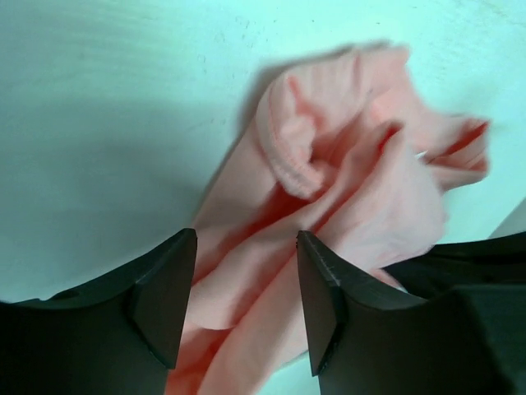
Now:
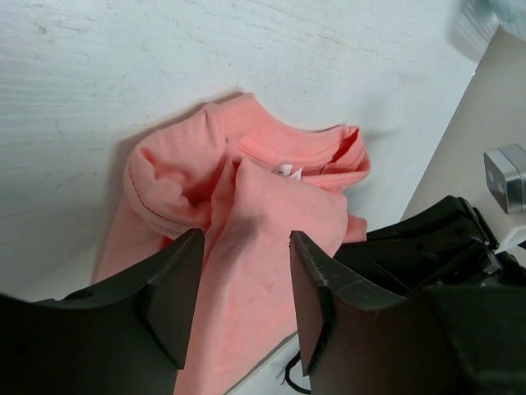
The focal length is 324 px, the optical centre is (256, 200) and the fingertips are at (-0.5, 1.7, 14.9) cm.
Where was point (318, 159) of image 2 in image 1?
[434, 146]
